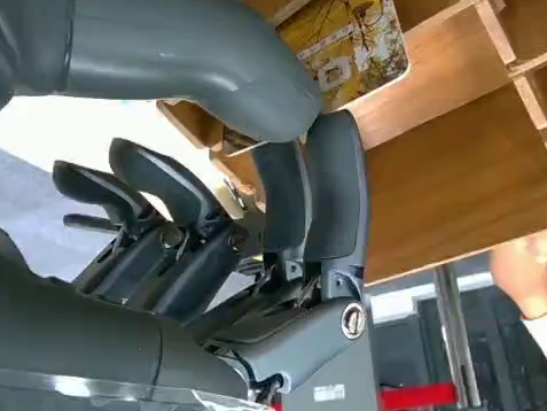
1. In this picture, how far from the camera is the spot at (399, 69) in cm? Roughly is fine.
12
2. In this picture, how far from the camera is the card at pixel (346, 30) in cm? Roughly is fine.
13
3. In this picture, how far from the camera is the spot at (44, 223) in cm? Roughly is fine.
216
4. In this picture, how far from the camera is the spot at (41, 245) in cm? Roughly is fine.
236
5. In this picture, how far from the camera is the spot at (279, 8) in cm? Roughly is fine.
14
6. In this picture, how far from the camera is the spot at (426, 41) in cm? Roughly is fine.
17
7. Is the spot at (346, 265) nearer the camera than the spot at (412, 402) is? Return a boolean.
True
